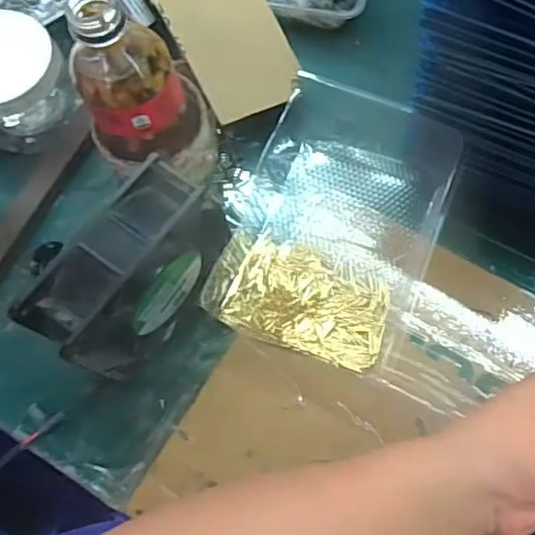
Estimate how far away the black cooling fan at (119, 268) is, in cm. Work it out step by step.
Edges: (206, 187), (64, 359)
True span ≈ 13.8 cm
Apparent span = √((206 - 64)² + (359 - 187)²) = 223 px
Focal length ≈ 580 px
Depth = focal length · true span / apparent span = 580 · 13.8 / 223 = 35.9 cm
